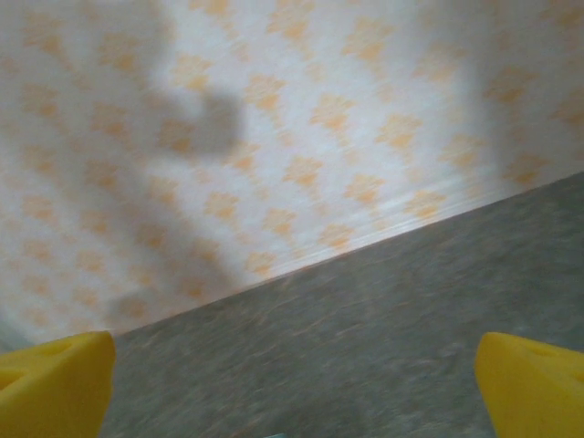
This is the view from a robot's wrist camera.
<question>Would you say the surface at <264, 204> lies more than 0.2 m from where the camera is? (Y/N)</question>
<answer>Y</answer>
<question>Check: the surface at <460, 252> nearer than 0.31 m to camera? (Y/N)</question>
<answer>N</answer>
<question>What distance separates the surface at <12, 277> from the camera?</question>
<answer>0.671 m</answer>
